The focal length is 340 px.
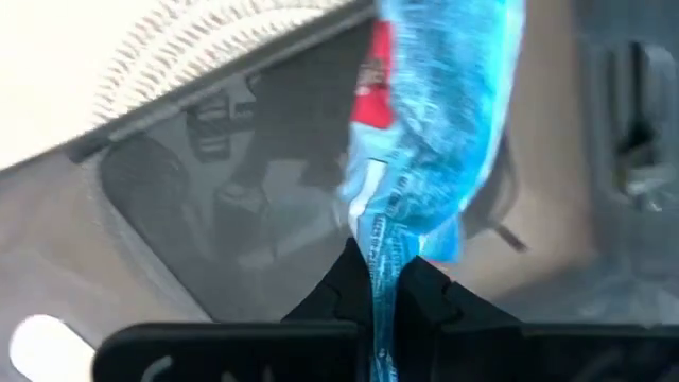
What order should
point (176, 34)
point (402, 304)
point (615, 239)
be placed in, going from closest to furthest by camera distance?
point (402, 304) < point (176, 34) < point (615, 239)

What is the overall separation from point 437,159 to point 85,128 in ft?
0.477

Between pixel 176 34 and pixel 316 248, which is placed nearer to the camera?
pixel 176 34

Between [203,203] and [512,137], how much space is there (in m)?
0.152

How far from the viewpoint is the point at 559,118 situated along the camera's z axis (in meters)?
0.169

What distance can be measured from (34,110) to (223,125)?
0.245 feet

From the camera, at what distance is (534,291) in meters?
0.209

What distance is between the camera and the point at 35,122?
0.141 m

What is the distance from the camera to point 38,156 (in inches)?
5.77

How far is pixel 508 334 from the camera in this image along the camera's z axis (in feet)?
0.126

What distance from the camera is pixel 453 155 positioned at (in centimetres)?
8.6

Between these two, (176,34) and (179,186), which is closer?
(176,34)

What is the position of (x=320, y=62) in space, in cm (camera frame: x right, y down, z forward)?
(-0.8, -5.4, 14.3)

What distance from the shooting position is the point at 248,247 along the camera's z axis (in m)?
0.176

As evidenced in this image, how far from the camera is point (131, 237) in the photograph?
16.5 cm

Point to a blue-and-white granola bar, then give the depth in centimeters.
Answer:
(435, 127), 8.5 centimeters

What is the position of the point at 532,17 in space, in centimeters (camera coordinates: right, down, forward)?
(8.3, -7.6, 14.8)

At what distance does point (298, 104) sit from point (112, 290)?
0.140 meters
